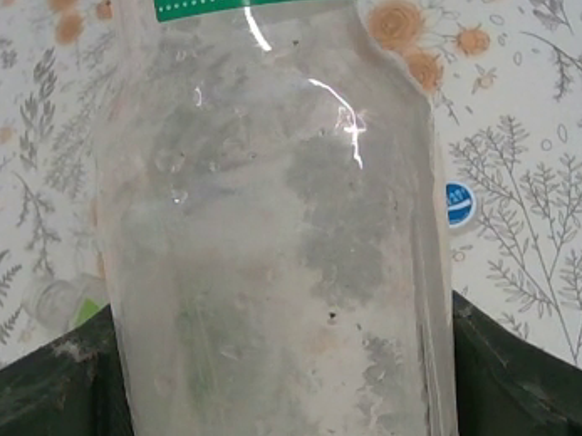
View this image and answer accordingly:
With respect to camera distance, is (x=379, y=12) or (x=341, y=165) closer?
(x=341, y=165)

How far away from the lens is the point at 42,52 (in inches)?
22.09

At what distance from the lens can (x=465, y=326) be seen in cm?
10.7

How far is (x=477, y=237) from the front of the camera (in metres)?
0.382

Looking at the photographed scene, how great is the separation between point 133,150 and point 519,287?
31.3cm

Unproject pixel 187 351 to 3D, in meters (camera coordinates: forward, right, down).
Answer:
(0.094, -0.015, 0.019)

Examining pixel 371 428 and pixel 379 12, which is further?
pixel 379 12

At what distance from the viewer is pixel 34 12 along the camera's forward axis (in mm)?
578

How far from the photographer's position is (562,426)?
7.1 centimetres

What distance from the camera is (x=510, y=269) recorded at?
37.1 centimetres

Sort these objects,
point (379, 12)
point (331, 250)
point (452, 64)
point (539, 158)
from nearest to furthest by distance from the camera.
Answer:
point (331, 250), point (539, 158), point (452, 64), point (379, 12)

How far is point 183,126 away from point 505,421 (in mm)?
59

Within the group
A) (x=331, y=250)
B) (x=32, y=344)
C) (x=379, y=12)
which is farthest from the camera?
(x=32, y=344)

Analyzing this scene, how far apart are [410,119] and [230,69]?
2.8 cm

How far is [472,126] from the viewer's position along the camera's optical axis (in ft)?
1.311

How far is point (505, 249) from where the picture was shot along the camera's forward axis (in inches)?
14.73

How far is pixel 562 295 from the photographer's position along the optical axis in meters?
0.356

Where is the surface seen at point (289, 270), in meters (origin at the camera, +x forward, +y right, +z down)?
(0.091, 0.000, 0.007)

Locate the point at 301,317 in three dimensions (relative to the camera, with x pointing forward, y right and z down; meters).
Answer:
(0.091, 0.001, 0.014)

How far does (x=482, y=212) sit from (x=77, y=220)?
297 millimetres

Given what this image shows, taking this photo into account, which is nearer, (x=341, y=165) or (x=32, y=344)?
(x=341, y=165)

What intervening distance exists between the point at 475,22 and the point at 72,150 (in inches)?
12.44

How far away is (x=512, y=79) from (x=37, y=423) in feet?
1.244
